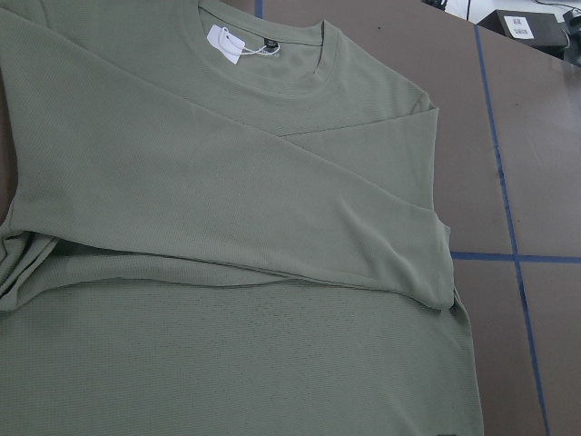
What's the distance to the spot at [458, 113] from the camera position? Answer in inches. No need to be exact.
25 in.
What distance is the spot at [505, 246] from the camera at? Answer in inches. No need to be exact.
24 in.
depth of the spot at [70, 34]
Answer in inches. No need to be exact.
15 in.
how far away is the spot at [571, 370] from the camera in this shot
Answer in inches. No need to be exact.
24 in.
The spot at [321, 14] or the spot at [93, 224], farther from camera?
The spot at [321, 14].
